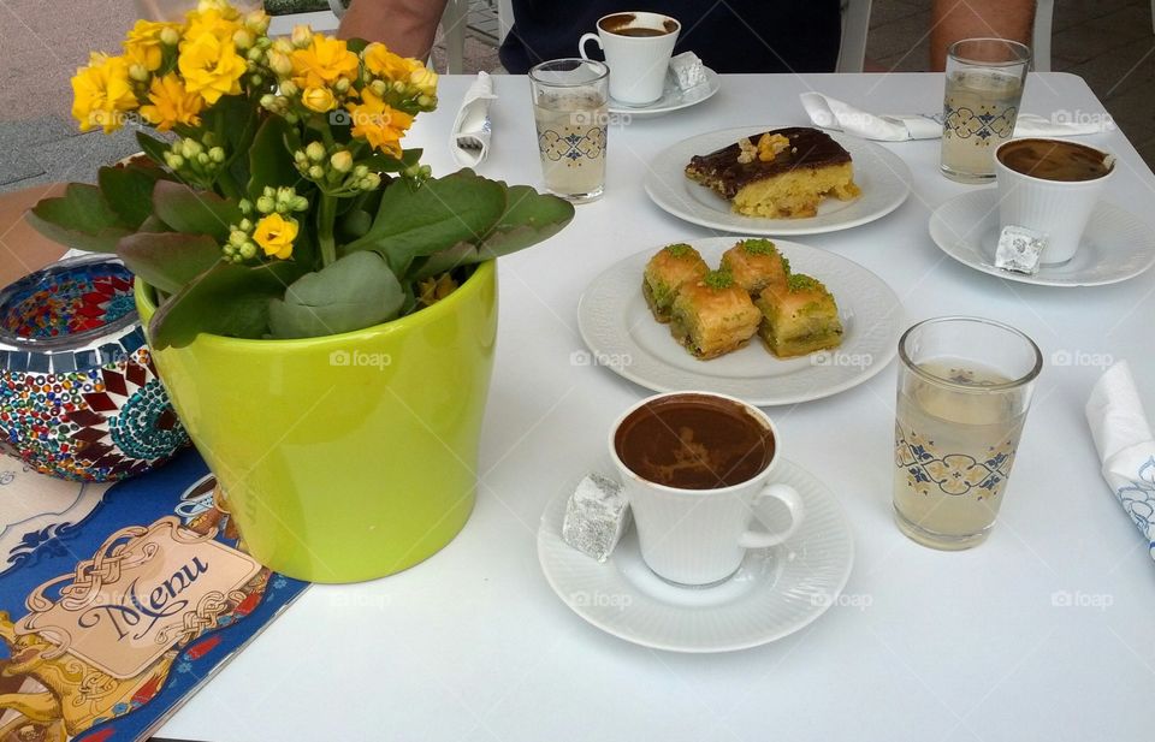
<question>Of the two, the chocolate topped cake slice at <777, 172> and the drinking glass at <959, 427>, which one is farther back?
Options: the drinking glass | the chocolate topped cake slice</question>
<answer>the chocolate topped cake slice</answer>
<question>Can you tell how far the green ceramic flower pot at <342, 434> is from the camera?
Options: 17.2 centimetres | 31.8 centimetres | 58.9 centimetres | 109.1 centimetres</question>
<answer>58.9 centimetres</answer>
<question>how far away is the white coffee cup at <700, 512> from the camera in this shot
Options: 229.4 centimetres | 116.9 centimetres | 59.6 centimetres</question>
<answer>59.6 centimetres</answer>
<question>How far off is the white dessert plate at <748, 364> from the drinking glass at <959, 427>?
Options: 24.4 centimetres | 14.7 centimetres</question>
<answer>14.7 centimetres</answer>
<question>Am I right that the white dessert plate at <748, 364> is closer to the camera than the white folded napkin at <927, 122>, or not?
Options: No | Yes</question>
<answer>Yes</answer>
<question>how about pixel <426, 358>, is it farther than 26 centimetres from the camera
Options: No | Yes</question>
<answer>Yes</answer>
